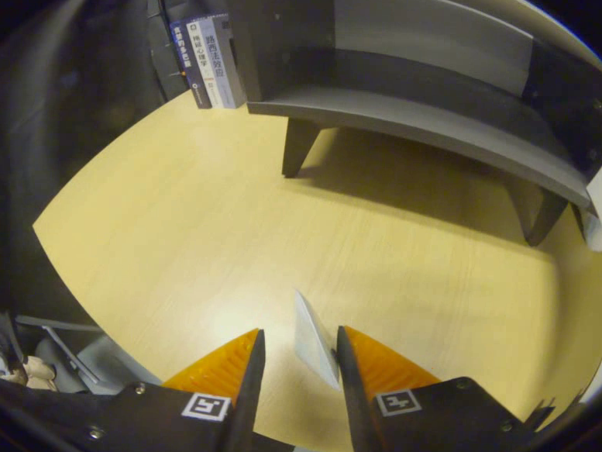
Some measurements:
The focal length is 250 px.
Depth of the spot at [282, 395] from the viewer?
165 mm
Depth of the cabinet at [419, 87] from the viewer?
216 mm
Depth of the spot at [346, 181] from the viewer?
299 mm
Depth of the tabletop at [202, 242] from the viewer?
261 mm
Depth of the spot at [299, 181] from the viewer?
305 mm
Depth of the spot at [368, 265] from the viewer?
232 mm
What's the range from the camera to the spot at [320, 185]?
298 mm
